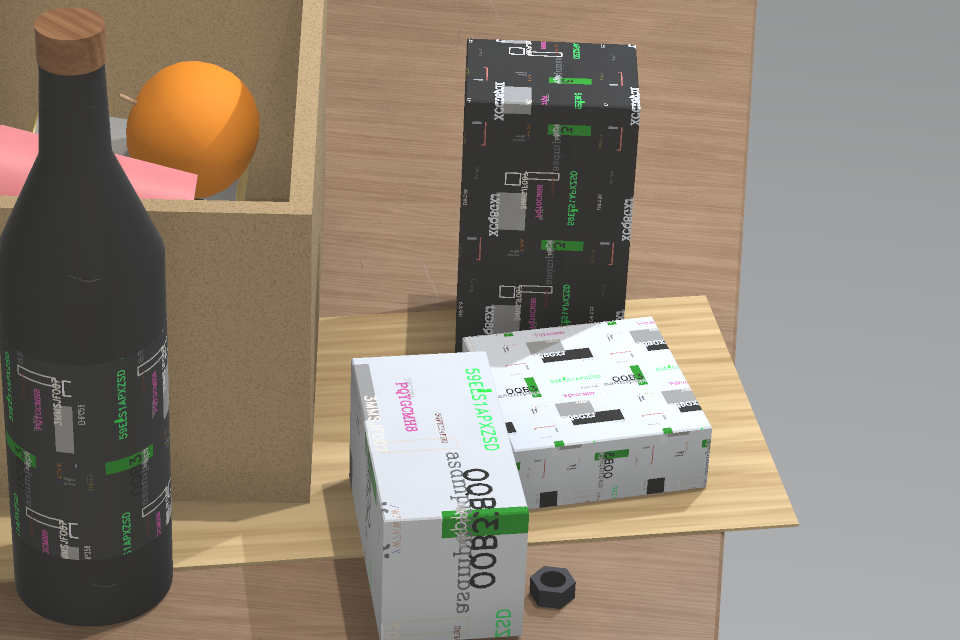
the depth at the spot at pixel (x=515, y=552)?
1.37 metres
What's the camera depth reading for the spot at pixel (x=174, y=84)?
1.54 metres
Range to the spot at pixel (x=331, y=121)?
1.81 metres
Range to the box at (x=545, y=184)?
1.53 metres
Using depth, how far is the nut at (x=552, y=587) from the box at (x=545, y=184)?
0.22 metres
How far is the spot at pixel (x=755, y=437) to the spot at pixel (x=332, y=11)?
0.52 metres
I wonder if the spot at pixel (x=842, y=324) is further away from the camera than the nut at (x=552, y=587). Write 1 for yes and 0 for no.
1
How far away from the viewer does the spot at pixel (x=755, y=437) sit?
1.55 metres
